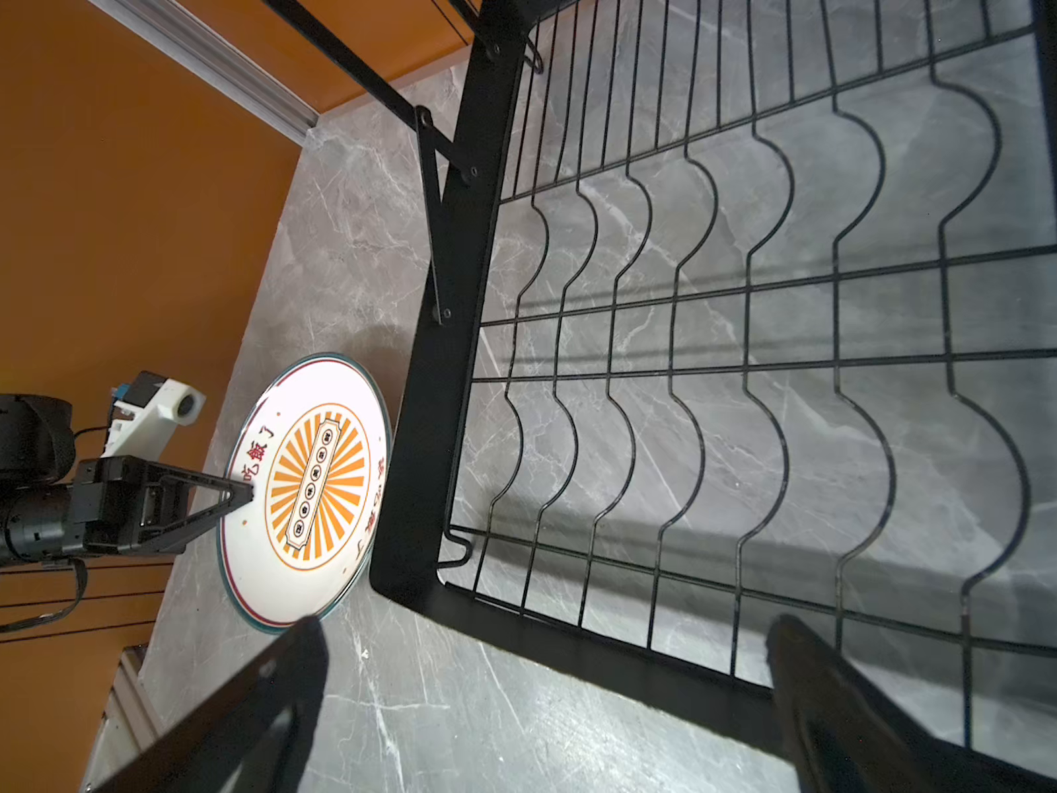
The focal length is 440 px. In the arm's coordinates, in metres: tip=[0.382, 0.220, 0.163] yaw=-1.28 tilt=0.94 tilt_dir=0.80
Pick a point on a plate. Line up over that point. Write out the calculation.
Plate: pixel (312, 447)
Spot straight below the gripper: (709, 594)
Error right in the picture ≈ -0.320 m
Error up in the picture ≈ 0.092 m
Picture right, in the arm's axes = (cos(yaw), sin(yaw)) = (cos(-1.28), sin(-1.28)) = (0.287, -0.958)
Picture up, in the arm's axes = (-sin(yaw), cos(yaw)) = (0.958, 0.287)
Move = error right × picture right + error up × picture up = -0.320 × (0.287, -0.958) + 0.092 × (0.958, 0.287) = (-0.004, 0.333) m
Target = tip + move = (0.382, 0.220) + (-0.004, 0.333) = (0.378, 0.553) m
Length of the move = √((-0.004)² + 0.333²) = 0.333 m
Lined up before moving (within 0.02 m)? 0.333 ≥ 0.02, so no
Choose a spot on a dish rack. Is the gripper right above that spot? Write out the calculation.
Dish rack: pixel (581, 106)
Spot straight below the gripper: (709, 594)
Error right in the picture ≈ -0.062 m
Error up in the picture ≈ 0.306 m
Picture right, in the arm's axes = (cos(yaw), sin(yaw)) = (cos(-1.28), sin(-1.28)) = (0.287, -0.958)
Picture up, in the arm's axes = (-sin(yaw), cos(yaw)) = (0.958, 0.287)
Move = error right × picture right + error up × picture up = -0.062 × (0.287, -0.958) + 0.306 × (0.958, 0.287) = (0.275, 0.147) m
Target = tip + move = (0.382, 0.220) + (0.275, 0.147) = (0.657, 0.367) m
Length of the move = √(0.275² + 0.147²) = 0.312 m
Lined up (within 0.02 m)? 0.312 ≥ 0.02, so no
